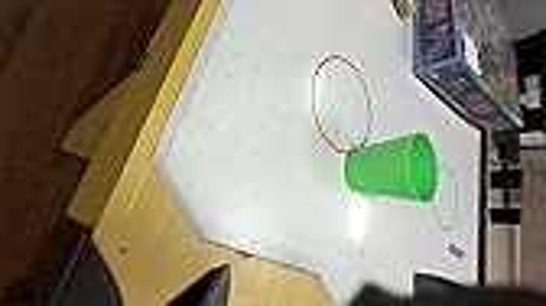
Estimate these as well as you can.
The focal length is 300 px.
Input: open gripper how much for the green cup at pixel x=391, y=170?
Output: 5.6 centimetres
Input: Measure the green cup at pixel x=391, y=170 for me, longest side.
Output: 10.9 centimetres
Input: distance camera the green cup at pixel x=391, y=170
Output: 31.2 centimetres
